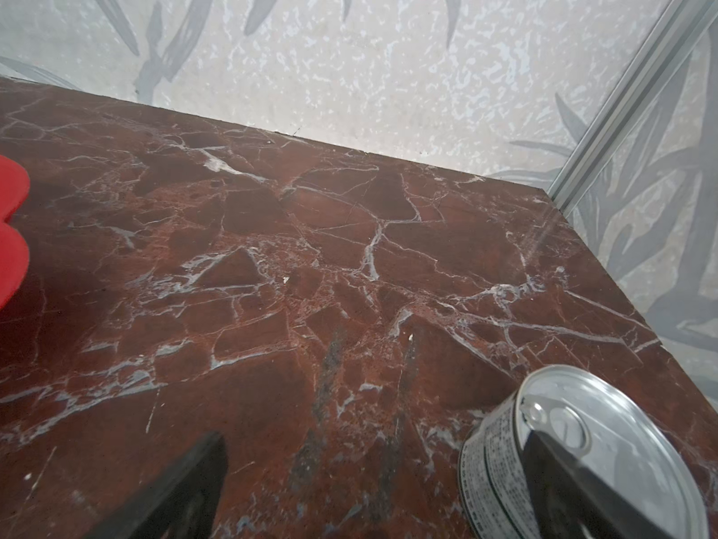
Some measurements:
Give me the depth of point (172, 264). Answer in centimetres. Point (172, 264) sits about 22.4 cm away.
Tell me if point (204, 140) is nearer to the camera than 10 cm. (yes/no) no
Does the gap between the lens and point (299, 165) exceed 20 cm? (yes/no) yes
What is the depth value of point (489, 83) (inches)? Its depth is about 15.2 in.
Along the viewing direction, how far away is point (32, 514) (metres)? Somewhere near 0.126 m.
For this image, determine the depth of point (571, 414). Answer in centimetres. About 13.3 cm from the camera.
